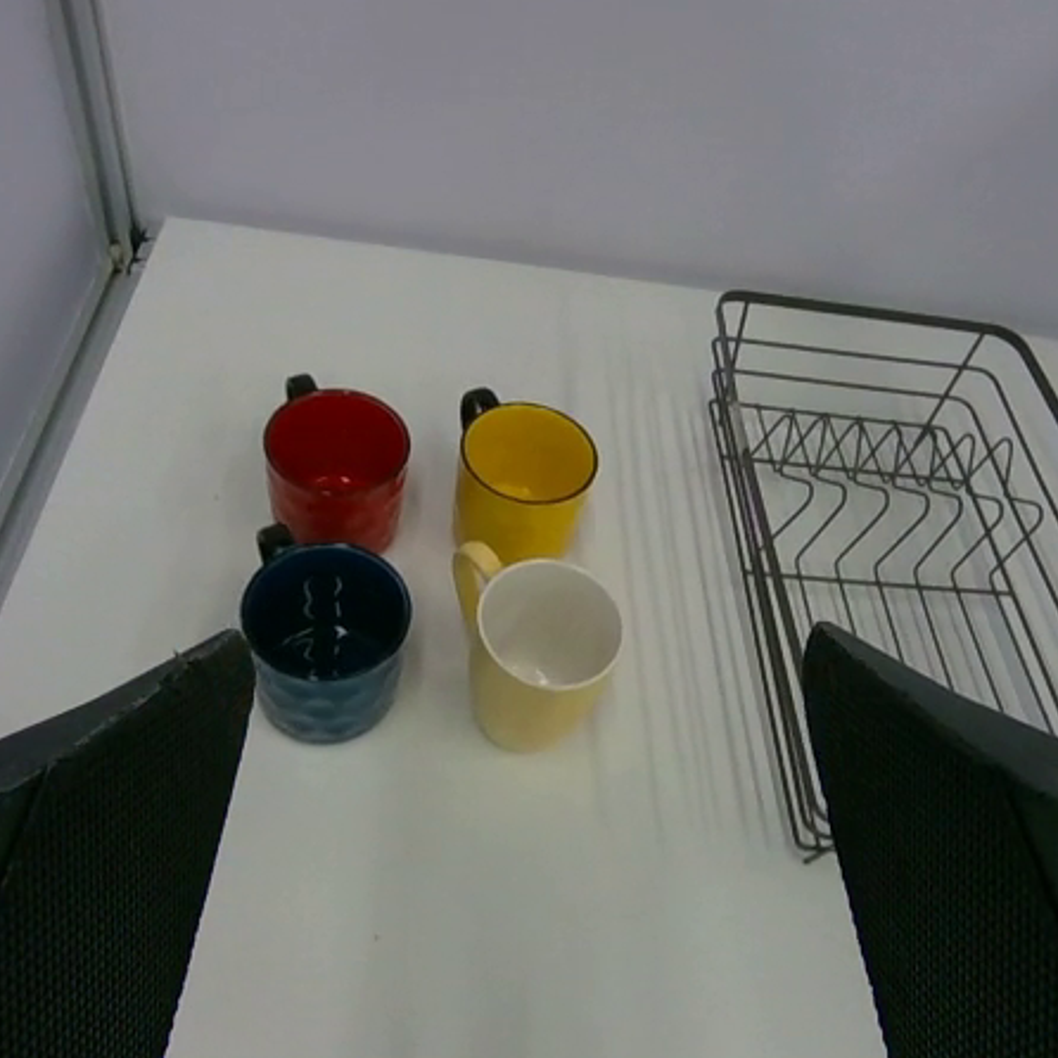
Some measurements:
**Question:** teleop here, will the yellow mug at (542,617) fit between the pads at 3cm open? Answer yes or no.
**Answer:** No.

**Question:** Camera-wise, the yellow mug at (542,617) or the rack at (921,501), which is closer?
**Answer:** The yellow mug.

